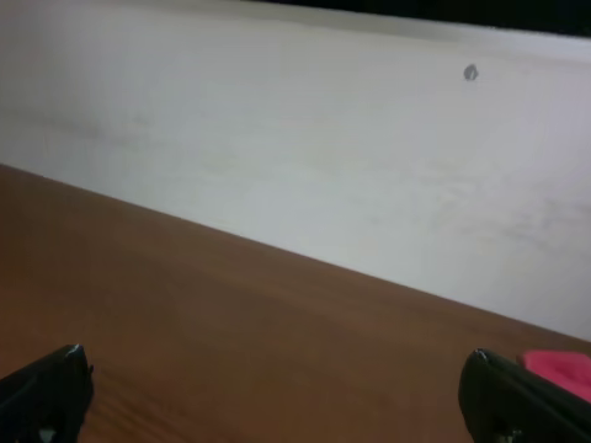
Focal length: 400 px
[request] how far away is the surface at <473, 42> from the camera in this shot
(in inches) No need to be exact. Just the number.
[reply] 21
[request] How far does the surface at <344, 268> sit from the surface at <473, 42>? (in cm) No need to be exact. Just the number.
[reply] 38
